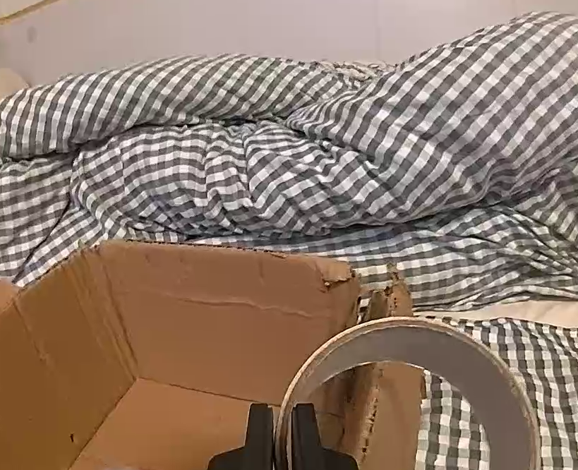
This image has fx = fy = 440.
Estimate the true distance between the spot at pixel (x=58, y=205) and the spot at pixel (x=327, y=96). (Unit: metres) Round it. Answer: 0.39
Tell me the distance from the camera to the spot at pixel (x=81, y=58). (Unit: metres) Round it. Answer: 1.34
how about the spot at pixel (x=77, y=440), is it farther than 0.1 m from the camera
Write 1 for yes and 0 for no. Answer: 1
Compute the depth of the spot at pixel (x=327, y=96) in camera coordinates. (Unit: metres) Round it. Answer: 0.59
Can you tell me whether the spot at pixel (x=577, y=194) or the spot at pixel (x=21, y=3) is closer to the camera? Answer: spot at pixel (x=577, y=194)
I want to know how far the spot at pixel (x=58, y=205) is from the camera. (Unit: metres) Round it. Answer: 0.50
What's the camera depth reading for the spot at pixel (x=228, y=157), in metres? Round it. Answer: 0.48
